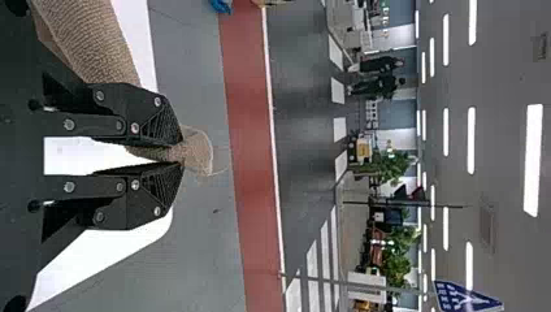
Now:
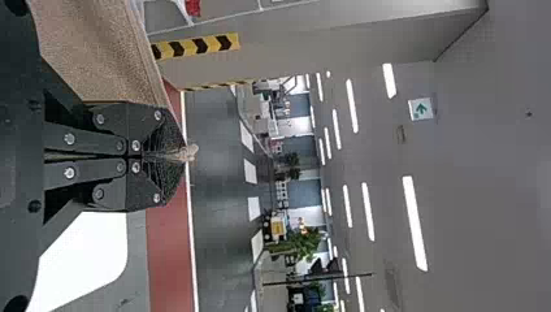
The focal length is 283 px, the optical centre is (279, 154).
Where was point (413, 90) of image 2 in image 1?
out of view
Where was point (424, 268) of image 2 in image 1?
[532, 213]
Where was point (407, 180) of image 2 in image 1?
[534, 109]
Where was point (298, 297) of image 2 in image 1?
[379, 215]
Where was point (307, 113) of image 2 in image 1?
[410, 21]
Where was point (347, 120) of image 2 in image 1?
[462, 28]
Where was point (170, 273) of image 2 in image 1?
[255, 188]
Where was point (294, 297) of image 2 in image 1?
[375, 214]
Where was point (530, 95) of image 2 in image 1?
out of view
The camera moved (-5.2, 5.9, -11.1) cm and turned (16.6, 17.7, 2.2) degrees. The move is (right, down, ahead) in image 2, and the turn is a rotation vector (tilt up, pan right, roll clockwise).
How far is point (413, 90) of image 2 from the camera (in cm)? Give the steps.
Match in image 1: out of view, so can't triangulate
Depth ≈ 344.3 cm
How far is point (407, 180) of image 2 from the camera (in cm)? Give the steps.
Match in image 1: (534, 109)
Lens distortion: small
Without the rotation = (534, 109) rotated by (-16.6, -17.7, -2.2) degrees = (406, 186)
Disparity in y = 186 - 180 = 6 px, too small to triangulate
Depth ≈ 391.7 cm
